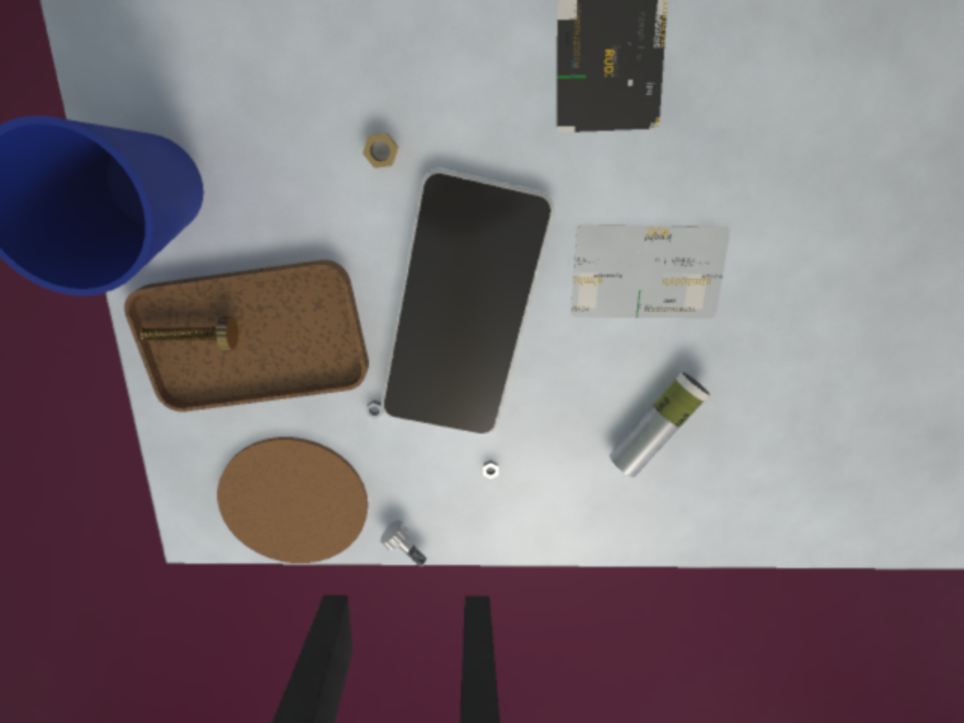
In the tool frame, the up-or-down offset from the tool line to the phone is 0.8 centimetres up.
The cup sits 29.3 centimetres from the gripper's fingertips.
From the fingertips, the distance to the nut near (490, 473) comes to 26.8 centimetres.
The side-to-side move that centers the gripper on the nut near (374, 413) is 5.1 centimetres to the left.
To bring the jaws onto the card near (648, 271) vertically in the wrist view, the gripper should travel 2.3 centimetres up.
For alignment with the nut near (372, 157), the direction of travel is left.
The separation between the fingertips and the tray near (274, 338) measures 26.2 centimetres.
Looking through the wrist camera, the vertical separation between the gripper's forward line and the nut near (372, 157) is 8.6 centimetres up.
